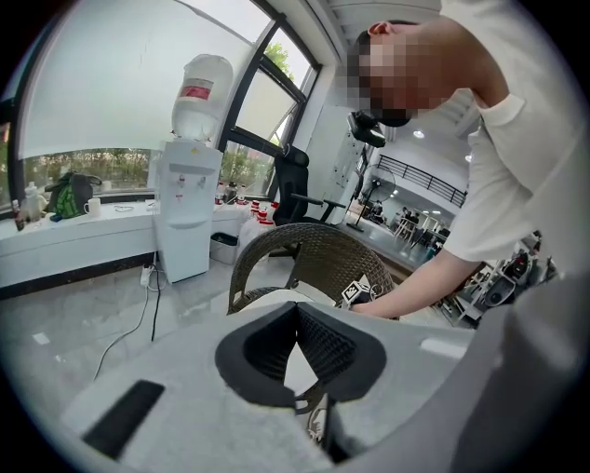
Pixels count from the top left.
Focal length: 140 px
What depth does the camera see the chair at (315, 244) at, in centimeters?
around 60.5 cm
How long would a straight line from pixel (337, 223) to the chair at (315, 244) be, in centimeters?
around 236.3 cm
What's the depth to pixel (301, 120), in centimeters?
around 158.6 cm
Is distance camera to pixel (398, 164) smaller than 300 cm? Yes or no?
no
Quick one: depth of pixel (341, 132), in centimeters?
around 137.6 cm
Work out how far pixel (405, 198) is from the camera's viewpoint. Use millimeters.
around 5785 mm
